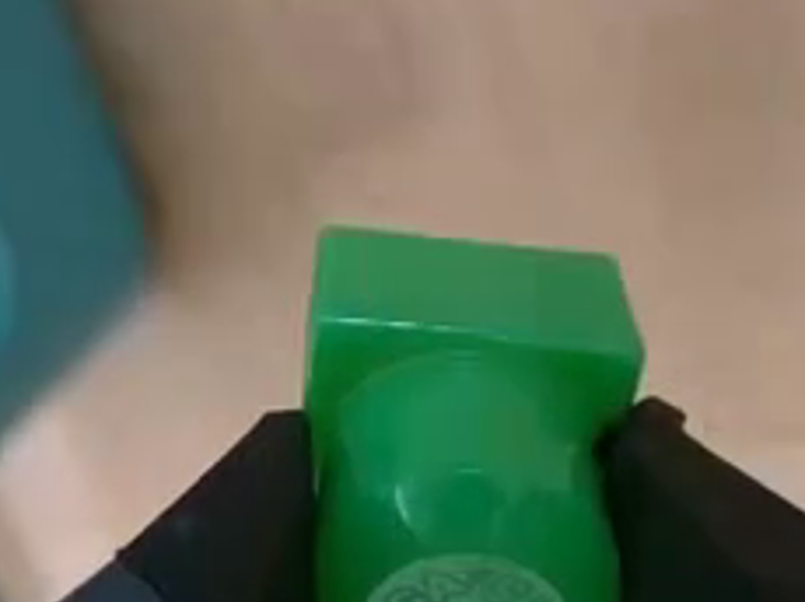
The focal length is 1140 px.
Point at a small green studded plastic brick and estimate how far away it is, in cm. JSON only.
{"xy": [474, 376], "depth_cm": 9.3}
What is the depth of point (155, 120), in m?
0.228
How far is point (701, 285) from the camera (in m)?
0.186
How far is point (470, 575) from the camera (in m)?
0.085
